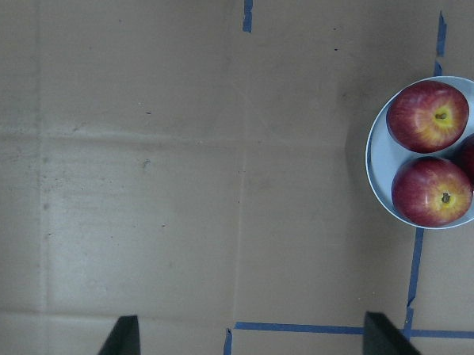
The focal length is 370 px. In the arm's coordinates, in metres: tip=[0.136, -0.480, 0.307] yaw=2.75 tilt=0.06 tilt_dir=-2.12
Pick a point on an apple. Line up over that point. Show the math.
Apple: pixel (427, 115)
Going straight down, the gripper lands at: (230, 222)
Error right in the image ≈ 0.207 m
Error up in the image ≈ 0.118 m
Image right, in the arm's axes = (cos(yaw), sin(yaw)) = (cos(2.75), sin(2.75)) = (-0.924, 0.382)
Image up, in the arm's axes = (-sin(yaw), cos(yaw)) = (-0.382, -0.924)
Move = error right · image right + error up · image up = 0.207 · (-0.924, 0.382) + 0.118 · (-0.382, -0.924) = (-0.236, -0.030) m
New position = tip + move = (0.136, -0.480) + (-0.236, -0.030) = (-0.100, -0.510) m
Distance to move = √((-0.236)² + (-0.030)²) = 0.238 m
Lined up before the move (within 0.02 m)? 0.238 ≥ 0.02, so no
